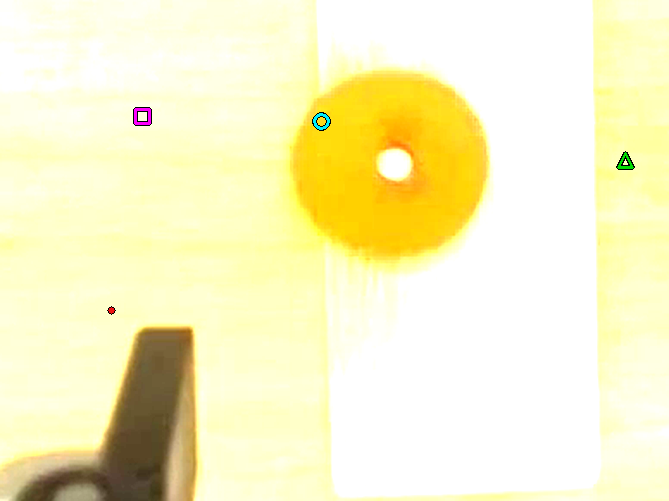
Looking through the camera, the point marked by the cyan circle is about twenty-five centimetres away.
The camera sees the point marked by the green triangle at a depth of twenty-six centimetres.
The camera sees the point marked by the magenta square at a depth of twenty-six centimetres.
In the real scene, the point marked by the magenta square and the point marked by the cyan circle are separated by four centimetres, point to point.
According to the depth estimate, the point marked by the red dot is twenty-six centimetres from the camera.
